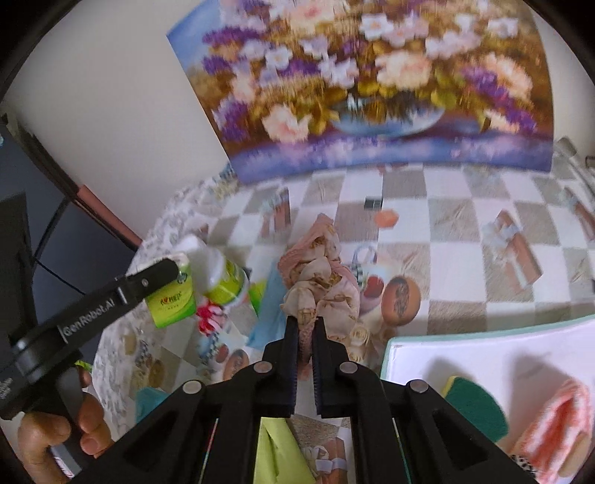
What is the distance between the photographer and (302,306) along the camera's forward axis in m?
0.118

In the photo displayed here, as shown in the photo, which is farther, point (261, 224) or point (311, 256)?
point (261, 224)

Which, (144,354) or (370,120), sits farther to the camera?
(144,354)

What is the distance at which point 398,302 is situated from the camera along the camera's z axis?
8.29 inches

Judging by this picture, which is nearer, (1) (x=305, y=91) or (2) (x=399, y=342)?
(2) (x=399, y=342)

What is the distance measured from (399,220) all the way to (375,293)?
9.7cm

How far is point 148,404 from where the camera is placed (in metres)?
0.161

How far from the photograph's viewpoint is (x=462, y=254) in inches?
7.84

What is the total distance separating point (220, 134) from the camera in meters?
0.376

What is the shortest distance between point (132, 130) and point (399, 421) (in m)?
0.870

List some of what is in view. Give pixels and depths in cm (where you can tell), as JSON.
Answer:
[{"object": "green sponge", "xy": [476, 402]}, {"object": "white tray", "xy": [465, 350], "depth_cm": 15.4}, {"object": "blue face mask", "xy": [270, 309], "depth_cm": 21.2}, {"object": "beige flowered cloth", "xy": [320, 276], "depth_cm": 13.2}, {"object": "big flower painting", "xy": [372, 86], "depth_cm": 23.1}]

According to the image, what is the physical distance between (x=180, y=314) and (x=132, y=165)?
82.2 cm

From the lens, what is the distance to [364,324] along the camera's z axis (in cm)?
21.5

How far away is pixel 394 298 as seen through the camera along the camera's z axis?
21.5 cm

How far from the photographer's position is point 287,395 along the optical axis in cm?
6.9

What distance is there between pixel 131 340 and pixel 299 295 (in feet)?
1.498

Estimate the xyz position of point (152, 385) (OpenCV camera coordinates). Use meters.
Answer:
(-0.250, 0.207, 0.282)

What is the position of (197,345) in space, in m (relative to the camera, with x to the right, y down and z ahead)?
(-0.152, 0.121, 0.293)
